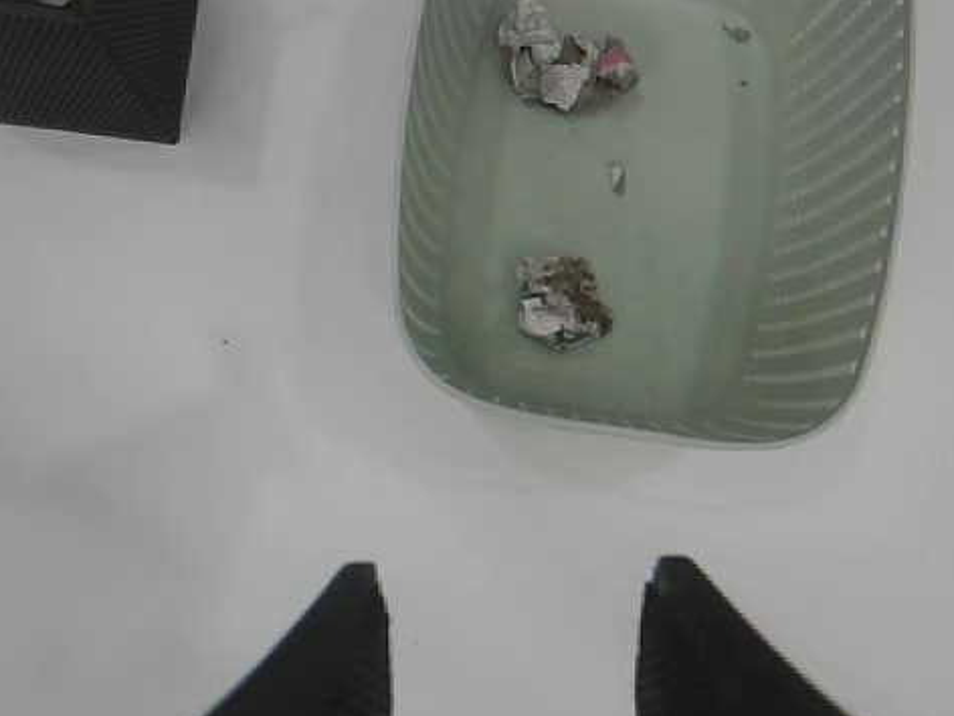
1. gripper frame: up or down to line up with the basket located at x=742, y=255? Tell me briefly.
The gripper should go down.
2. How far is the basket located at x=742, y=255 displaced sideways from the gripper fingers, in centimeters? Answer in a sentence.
Centering the tool tip on the basket located at x=742, y=255 calls for a sideways translation of 9.9cm right.
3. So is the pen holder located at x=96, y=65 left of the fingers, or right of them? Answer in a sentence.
To reach the pen holder located at x=96, y=65, the hand has to go left.
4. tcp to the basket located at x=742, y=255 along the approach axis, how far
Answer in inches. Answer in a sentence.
The approach-axis offset between the TCP and the basket located at x=742, y=255 is 11.1in.
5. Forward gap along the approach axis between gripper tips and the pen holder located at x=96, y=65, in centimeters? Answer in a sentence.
Along the gripper's pointing direction, the pen holder located at x=96, y=65 lies ahead of the fingertips by 23.8cm.
